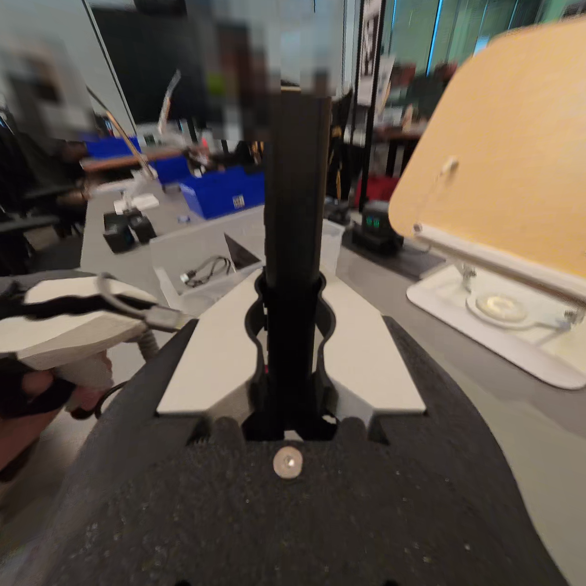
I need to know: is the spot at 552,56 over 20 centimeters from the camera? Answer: Yes.
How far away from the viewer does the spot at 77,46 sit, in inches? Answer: Estimated at 128.8 inches.
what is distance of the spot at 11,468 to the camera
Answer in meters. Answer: The camera is 0.183 meters from the spot at 11,468.
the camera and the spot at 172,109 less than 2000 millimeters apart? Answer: No.
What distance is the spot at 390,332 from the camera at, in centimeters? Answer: 8.7 centimeters or so.
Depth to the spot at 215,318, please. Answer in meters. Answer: Depth: 0.093 meters.
